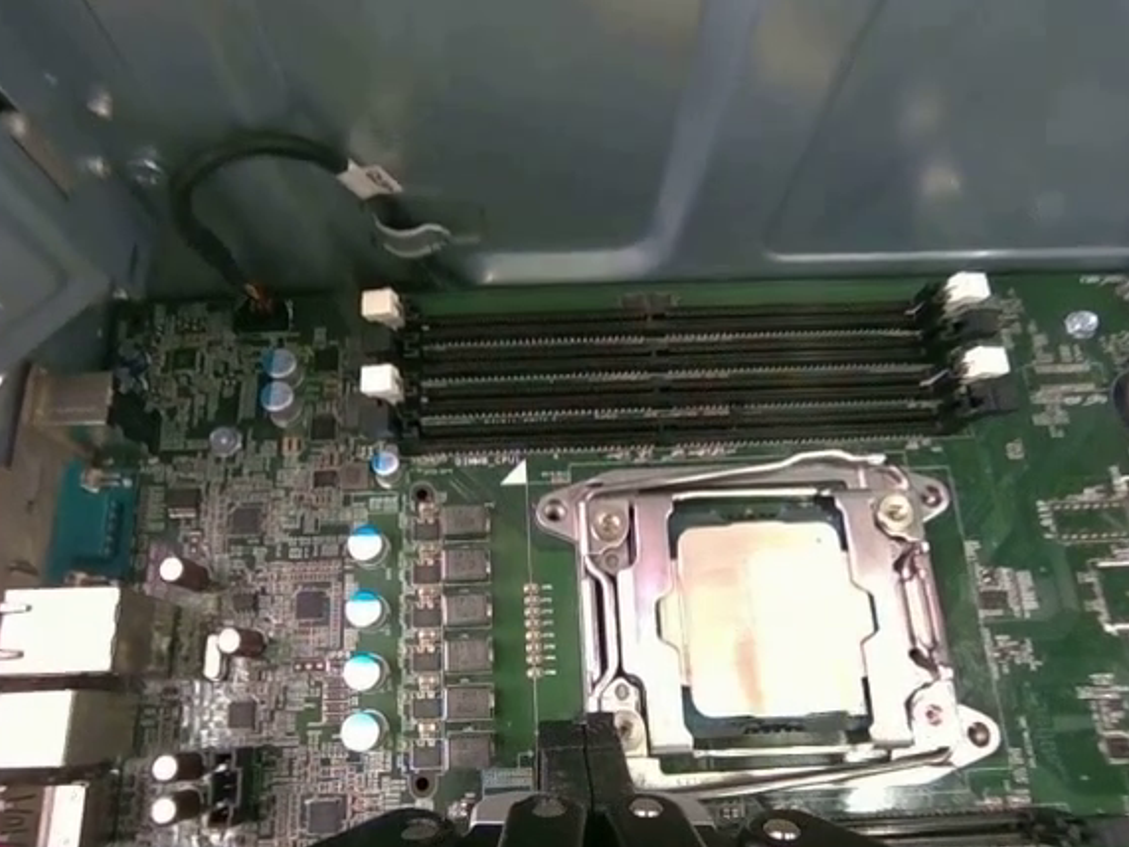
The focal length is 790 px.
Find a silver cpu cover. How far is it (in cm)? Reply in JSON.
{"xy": [780, 616], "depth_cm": 17.7}
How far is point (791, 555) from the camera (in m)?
0.18
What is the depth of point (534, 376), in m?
0.20
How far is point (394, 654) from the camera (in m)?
0.18
